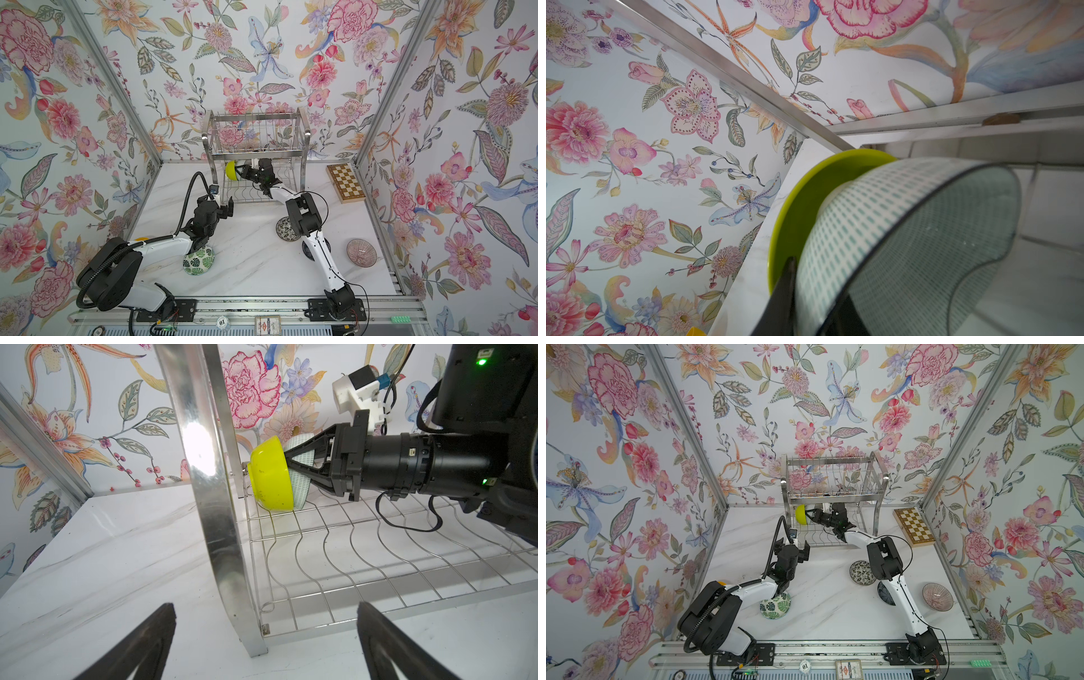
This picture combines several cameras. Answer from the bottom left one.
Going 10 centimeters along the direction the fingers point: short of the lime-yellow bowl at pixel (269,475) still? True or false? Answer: true
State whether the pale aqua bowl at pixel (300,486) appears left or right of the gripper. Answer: right
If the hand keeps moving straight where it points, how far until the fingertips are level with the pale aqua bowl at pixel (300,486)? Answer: 17.9 centimeters
